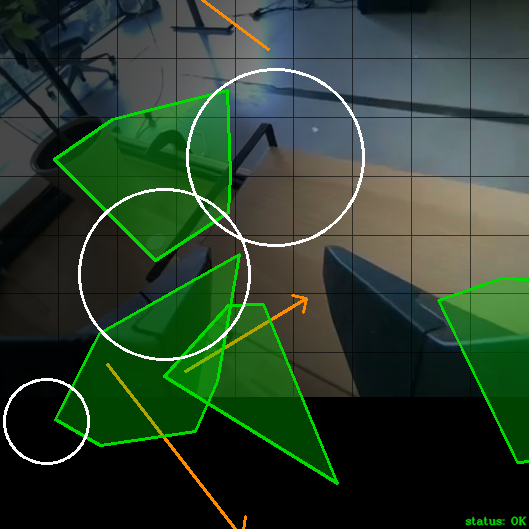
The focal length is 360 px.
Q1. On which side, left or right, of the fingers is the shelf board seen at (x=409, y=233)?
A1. Confirmed: right.

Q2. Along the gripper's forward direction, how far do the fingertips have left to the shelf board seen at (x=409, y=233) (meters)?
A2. Approximately 0.171 metres.

